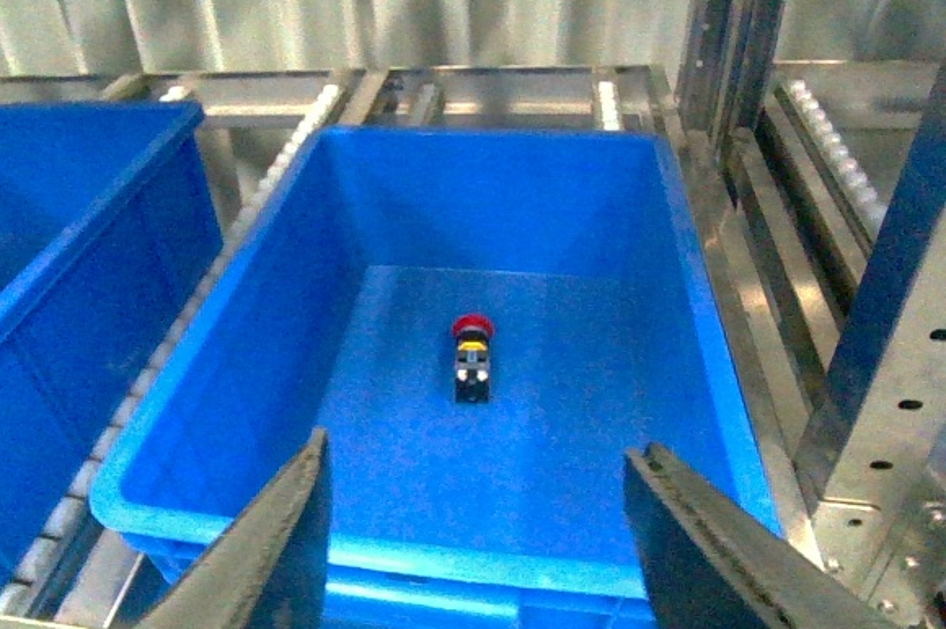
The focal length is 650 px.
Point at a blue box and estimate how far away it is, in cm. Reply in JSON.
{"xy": [483, 559], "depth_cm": 27.7}
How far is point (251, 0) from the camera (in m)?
1.06
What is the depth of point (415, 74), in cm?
104.9
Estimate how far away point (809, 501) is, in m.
0.45
